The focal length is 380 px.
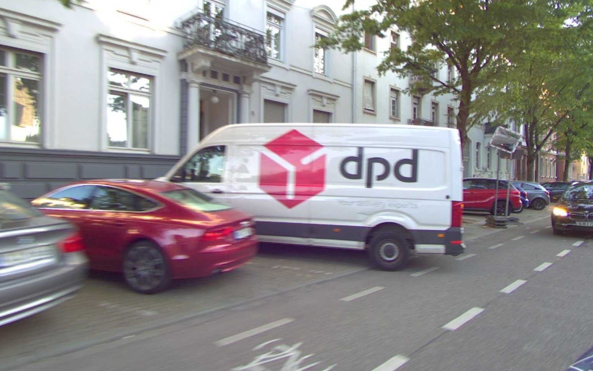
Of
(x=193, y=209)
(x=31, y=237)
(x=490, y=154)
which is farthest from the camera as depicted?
(x=490, y=154)

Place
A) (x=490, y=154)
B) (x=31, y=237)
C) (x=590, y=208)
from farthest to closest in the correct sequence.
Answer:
(x=490, y=154), (x=590, y=208), (x=31, y=237)

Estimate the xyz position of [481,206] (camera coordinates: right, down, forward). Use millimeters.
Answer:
(7741, 840, 16540)

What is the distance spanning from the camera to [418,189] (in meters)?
6.84

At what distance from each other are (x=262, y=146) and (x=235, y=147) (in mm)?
549

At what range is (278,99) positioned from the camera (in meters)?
14.7

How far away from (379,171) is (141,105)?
25.3 ft

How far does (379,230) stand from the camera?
7.20 m

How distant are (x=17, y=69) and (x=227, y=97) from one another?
646 cm

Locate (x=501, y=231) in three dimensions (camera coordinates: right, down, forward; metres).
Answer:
(6.37, 1.36, 12.33)

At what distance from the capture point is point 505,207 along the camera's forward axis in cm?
1621

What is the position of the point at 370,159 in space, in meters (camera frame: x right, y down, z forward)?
(1.32, -0.45, 6.95)

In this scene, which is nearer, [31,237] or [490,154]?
[31,237]

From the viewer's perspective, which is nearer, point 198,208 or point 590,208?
point 198,208

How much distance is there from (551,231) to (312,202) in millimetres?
9213

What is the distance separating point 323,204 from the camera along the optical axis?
279 inches

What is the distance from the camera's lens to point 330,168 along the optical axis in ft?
23.3

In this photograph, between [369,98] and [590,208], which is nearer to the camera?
[590,208]

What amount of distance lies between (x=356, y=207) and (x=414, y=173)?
3.74 ft

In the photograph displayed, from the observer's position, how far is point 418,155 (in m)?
6.85

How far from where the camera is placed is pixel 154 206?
510 centimetres

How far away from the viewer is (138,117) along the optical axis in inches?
437

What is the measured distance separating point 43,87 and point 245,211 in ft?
21.5
